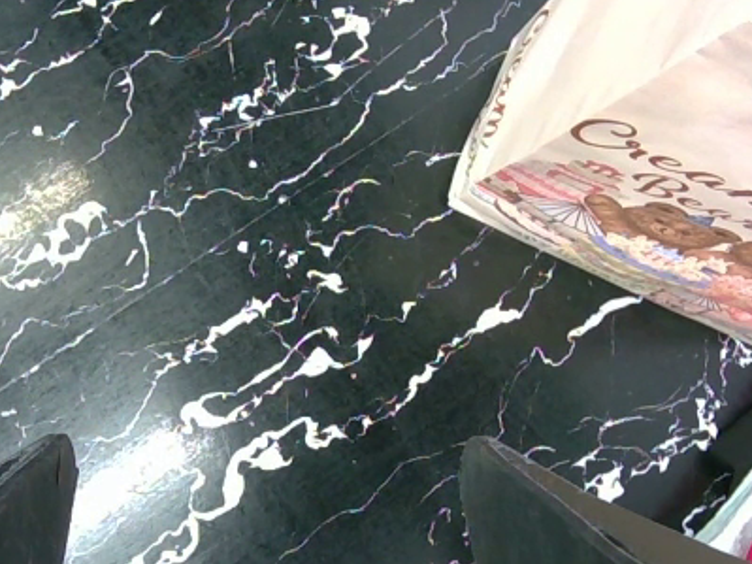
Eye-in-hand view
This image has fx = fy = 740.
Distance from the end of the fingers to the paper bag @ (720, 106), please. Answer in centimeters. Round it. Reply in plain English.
Roughly 17 centimetres.
